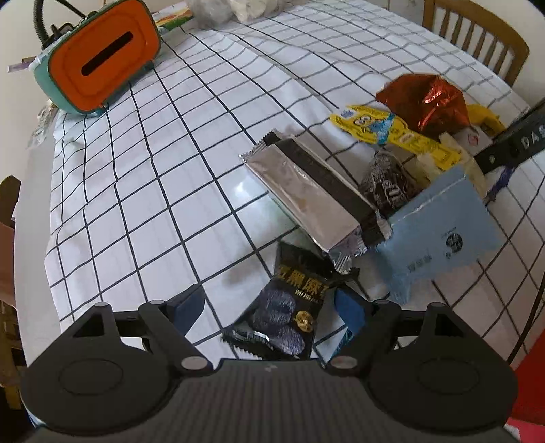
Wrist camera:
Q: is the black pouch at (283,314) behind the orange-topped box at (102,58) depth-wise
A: nope
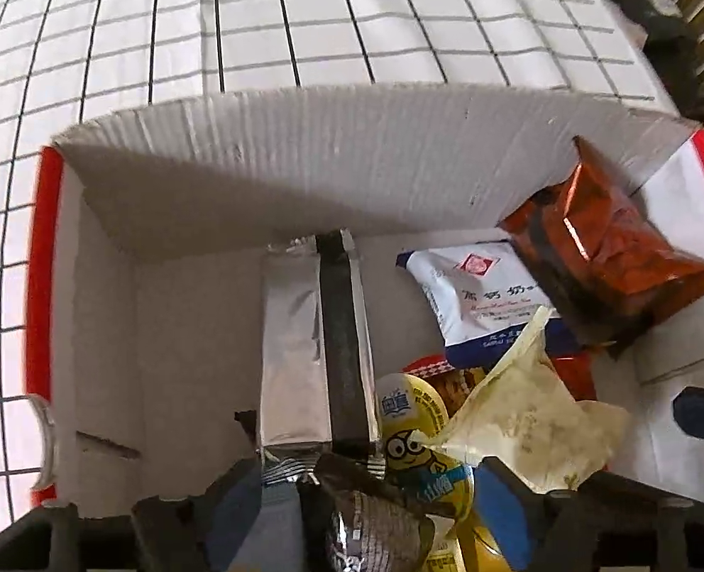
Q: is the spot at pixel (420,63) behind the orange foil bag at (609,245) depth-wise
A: yep
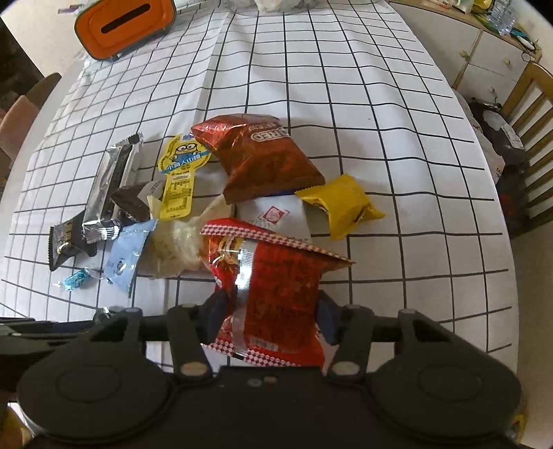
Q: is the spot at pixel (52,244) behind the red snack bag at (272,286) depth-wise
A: yep
